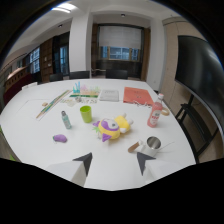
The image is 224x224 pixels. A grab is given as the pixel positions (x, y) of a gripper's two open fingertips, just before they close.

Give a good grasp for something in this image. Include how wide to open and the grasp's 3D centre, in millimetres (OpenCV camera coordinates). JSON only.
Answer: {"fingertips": [[60, 116], [68, 116]], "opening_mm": 57, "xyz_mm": [-269, 21, 444]}

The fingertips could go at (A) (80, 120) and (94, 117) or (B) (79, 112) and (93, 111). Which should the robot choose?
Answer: B

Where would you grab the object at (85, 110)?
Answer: [[79, 113], [93, 111]]

